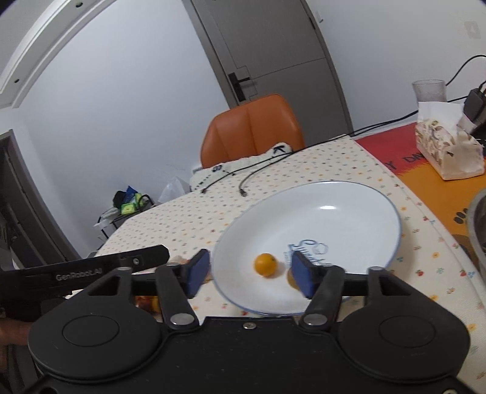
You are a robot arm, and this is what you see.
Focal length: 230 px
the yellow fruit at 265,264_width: 1 in.
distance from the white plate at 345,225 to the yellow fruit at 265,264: 4 in.
